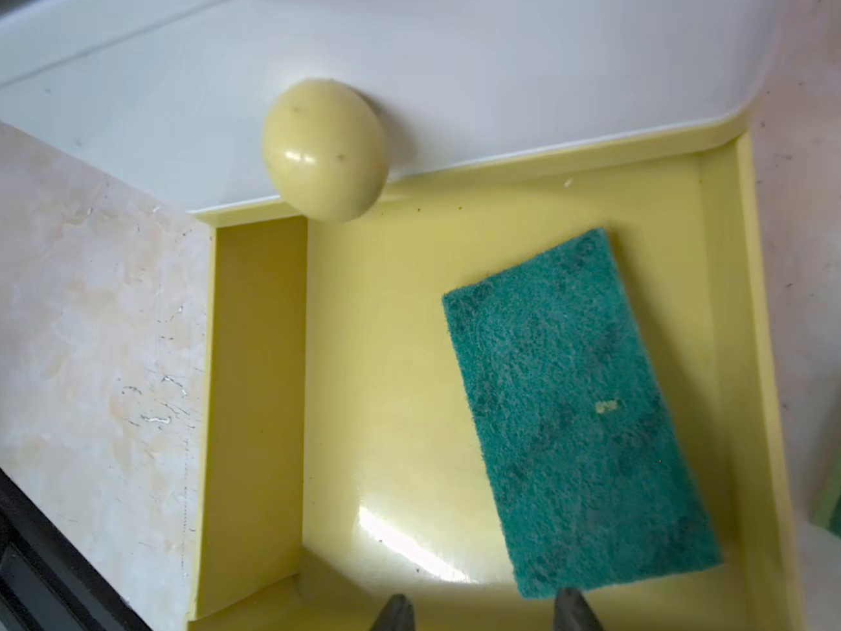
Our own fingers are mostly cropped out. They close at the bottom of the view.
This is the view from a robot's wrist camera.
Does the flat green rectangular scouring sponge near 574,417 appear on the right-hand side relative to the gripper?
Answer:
Yes.
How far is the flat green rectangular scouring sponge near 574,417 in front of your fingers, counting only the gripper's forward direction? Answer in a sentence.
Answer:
Along the gripper's pointing direction, the flat green rectangular scouring sponge near 574,417 lies ahead of the fingertips by 7.2 centimetres.
